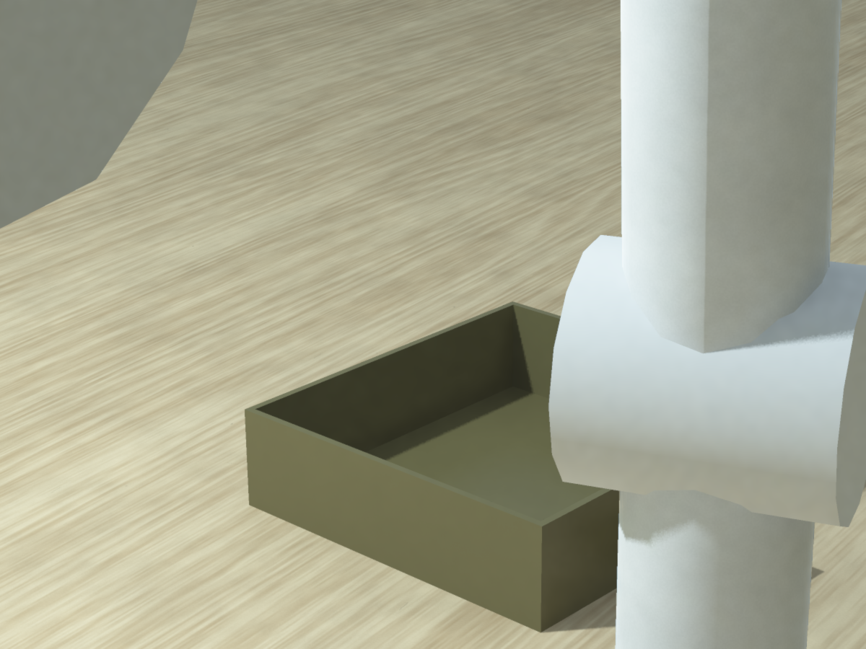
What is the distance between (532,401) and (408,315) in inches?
7.01

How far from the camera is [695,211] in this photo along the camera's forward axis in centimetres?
71.1

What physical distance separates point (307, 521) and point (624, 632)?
0.31 m

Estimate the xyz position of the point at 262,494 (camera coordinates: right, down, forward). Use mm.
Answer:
(-94, 94, 1101)

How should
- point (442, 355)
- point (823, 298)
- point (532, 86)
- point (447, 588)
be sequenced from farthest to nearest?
point (532, 86)
point (442, 355)
point (447, 588)
point (823, 298)

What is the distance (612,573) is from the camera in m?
1.01

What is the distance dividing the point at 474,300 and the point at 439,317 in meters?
0.04

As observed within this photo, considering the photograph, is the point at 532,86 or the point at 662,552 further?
the point at 532,86

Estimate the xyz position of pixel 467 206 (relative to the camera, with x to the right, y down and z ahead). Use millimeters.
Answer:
(28, -96, 1619)

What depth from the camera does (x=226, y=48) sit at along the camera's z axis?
2147 millimetres

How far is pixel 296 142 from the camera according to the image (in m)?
1.80

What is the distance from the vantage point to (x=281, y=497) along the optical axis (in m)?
1.09

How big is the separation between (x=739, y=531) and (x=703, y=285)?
103mm

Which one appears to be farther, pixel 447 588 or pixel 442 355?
pixel 442 355

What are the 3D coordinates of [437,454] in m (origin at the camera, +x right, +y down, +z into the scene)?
(0.003, 0.076, 1.165)

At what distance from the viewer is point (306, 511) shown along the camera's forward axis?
1.08 meters

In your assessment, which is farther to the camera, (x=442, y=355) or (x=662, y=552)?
(x=442, y=355)

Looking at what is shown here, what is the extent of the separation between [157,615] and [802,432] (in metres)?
0.40

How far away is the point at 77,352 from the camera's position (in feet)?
4.36

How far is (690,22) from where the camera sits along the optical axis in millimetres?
681

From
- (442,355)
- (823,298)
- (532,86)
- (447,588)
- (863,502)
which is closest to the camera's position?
(823,298)

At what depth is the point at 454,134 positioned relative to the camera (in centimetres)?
182.1

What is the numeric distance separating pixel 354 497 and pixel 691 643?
0.30m
